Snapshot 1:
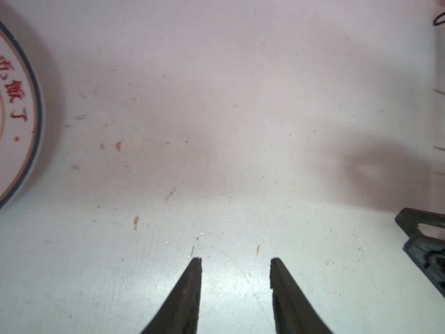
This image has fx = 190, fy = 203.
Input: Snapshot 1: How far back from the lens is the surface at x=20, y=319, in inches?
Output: 5.8
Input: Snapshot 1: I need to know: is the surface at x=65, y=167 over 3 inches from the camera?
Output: Yes.
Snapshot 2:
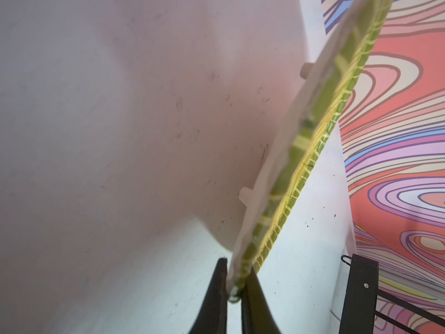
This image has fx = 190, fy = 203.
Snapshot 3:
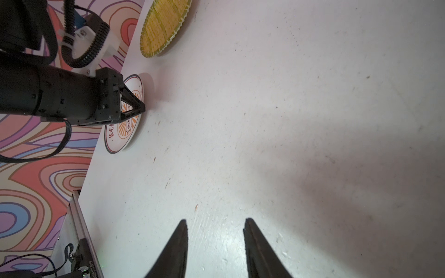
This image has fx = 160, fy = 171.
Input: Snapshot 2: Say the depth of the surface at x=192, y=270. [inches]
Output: 4.5
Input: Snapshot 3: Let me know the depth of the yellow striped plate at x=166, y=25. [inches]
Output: 13.4
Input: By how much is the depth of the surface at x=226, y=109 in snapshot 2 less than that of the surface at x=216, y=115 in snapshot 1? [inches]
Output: 2.7
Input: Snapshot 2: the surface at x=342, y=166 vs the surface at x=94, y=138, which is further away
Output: surface at x=342, y=166
